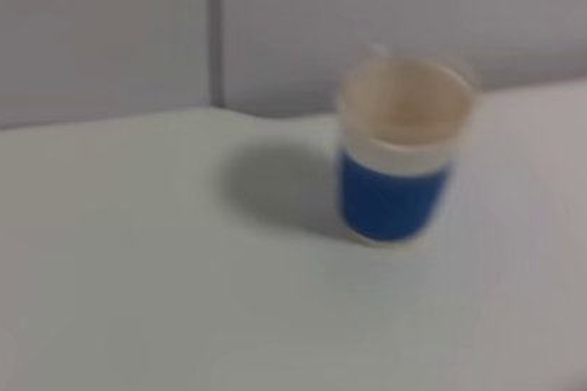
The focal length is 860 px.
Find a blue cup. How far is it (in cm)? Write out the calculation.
Position in the image: (405, 110)
Endpoints: (358, 236), (420, 60)
Apparent size = sqrt((420 - 358)^2 + (236 - 60)^2) = 187 px
Actual size ≈ 10.9 cm
Depth = focal length * actual size / apparent size = 860 * 10.9 / 187 = 50.1 cm
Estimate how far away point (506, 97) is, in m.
0.66
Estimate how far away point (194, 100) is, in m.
0.62
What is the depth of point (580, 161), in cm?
59.9
